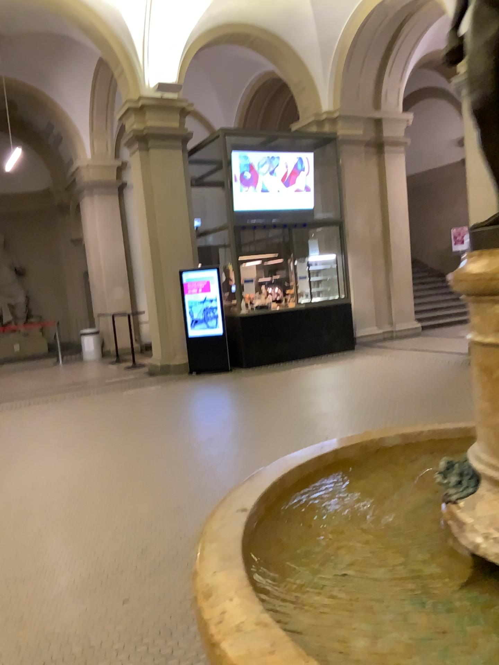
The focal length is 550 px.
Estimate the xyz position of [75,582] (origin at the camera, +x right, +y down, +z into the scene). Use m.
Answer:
(-0.89, 1.33, 2.85)

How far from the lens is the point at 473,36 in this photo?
1.27m

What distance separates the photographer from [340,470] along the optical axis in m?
2.14

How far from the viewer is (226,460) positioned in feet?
14.9

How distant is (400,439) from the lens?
7.72ft

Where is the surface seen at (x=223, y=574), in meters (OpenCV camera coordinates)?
(-0.06, 0.57, 1.26)

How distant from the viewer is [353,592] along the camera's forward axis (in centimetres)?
140

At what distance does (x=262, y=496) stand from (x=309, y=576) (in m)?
0.36

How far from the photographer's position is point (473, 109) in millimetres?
1297

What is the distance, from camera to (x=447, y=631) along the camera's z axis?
4.06ft

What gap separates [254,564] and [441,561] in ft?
1.66

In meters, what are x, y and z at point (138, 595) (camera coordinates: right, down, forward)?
(-0.54, 1.31, 2.68)

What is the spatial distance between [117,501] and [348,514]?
8.21ft

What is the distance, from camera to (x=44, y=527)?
3551mm

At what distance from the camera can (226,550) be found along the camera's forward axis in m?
1.39
